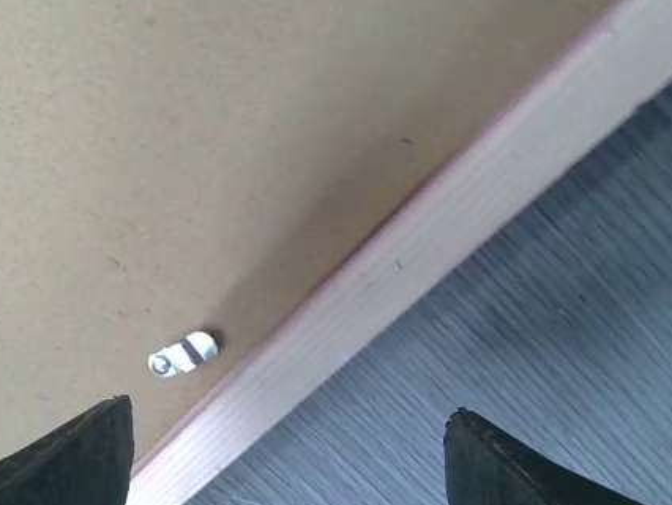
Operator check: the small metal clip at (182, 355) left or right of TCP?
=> left
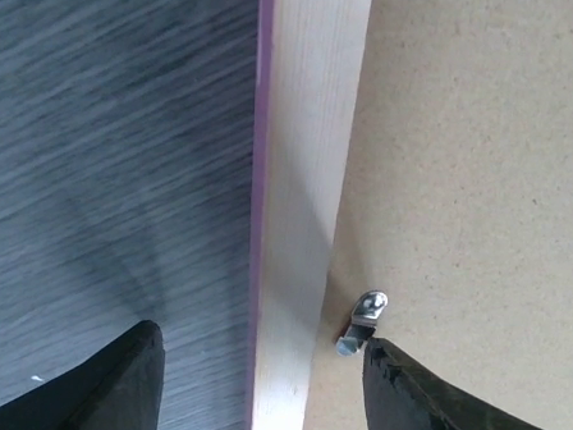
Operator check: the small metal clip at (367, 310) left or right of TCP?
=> right
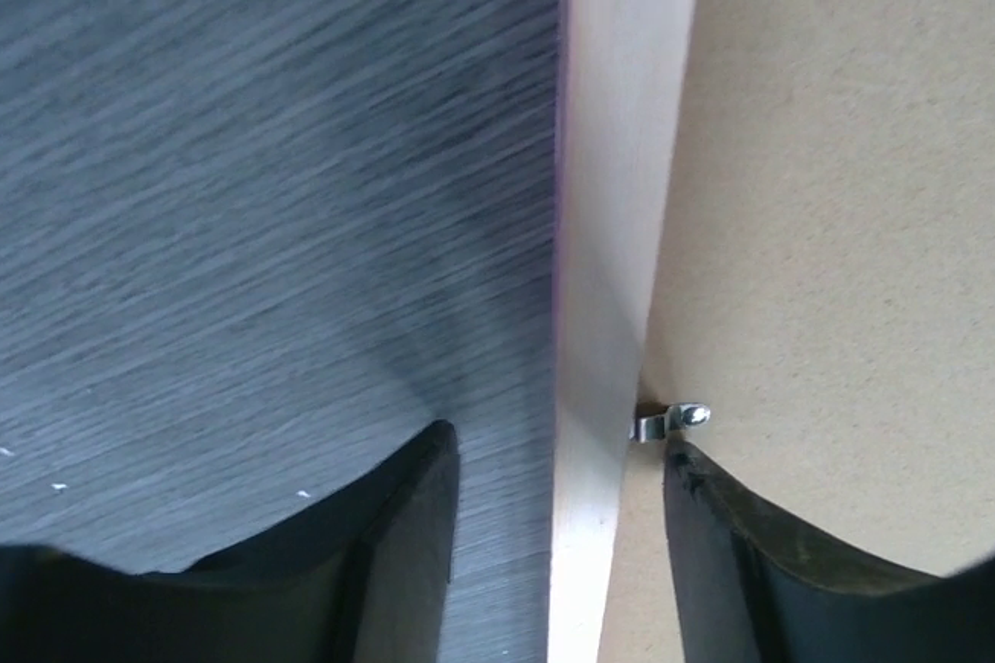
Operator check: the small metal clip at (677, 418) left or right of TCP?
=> right
